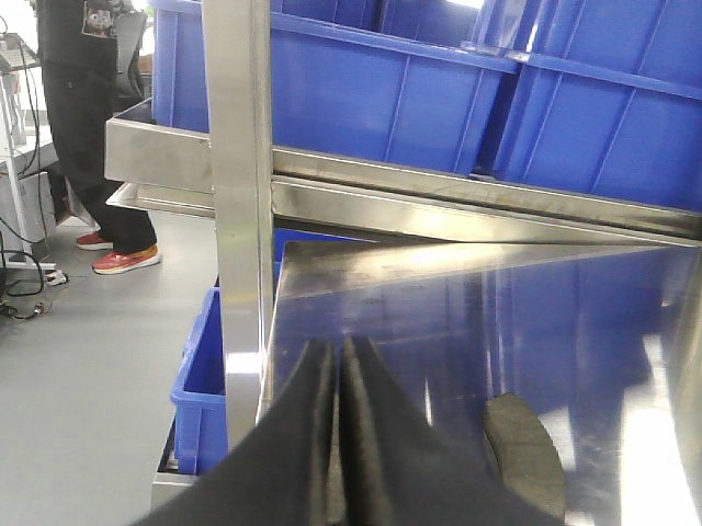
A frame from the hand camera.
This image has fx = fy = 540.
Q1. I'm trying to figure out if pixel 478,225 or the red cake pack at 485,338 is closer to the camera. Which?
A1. no red cake pack visible

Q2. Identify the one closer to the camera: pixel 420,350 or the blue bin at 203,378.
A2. pixel 420,350

